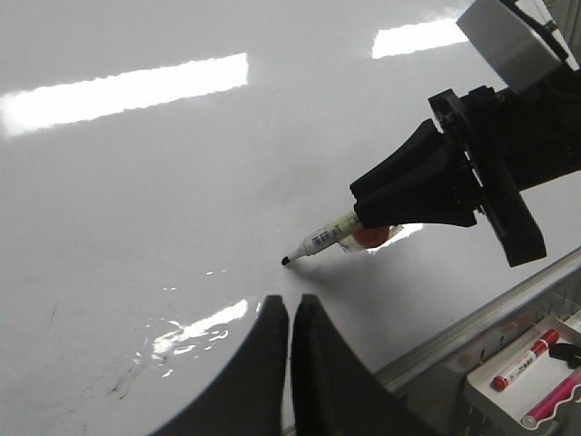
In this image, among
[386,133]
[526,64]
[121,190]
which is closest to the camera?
[526,64]

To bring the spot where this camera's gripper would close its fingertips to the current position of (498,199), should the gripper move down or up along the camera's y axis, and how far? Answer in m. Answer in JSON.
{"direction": "up", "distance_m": 0.033}

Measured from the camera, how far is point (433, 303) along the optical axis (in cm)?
38.3

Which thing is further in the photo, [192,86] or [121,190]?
[192,86]

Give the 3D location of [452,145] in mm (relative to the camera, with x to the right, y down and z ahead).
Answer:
(96, -32, 268)

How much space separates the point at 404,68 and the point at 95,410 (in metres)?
0.394

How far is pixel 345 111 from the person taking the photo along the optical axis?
0.403 meters

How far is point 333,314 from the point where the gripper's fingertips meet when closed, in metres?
0.229

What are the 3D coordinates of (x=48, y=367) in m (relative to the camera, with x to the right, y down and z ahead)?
(-0.133, 0.092, 0.248)

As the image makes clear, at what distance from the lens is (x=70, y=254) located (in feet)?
0.884

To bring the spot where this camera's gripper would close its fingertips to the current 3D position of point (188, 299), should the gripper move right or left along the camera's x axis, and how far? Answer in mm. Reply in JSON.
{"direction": "left", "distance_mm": 66}

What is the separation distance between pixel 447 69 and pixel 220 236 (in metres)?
0.326

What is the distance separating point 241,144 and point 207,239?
0.263 ft

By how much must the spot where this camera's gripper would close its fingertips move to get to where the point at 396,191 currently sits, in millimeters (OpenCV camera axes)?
(65, -38, 158)

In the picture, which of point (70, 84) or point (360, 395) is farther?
point (70, 84)

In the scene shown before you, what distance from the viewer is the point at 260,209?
1.101 ft

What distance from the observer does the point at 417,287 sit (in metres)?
0.379

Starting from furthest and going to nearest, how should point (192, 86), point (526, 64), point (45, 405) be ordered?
point (192, 86) > point (45, 405) > point (526, 64)

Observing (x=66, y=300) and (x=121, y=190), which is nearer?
(x=66, y=300)

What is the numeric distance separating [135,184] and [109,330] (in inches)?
3.66

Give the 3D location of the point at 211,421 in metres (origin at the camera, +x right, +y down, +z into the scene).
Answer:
(-0.011, 0.030, 0.062)

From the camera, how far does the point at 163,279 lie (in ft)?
0.948

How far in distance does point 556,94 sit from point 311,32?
23.7 cm

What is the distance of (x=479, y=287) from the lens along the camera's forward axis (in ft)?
1.358

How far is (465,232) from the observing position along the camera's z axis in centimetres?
42.3

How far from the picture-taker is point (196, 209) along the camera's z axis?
1.028 ft

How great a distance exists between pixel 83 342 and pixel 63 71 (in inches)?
6.92
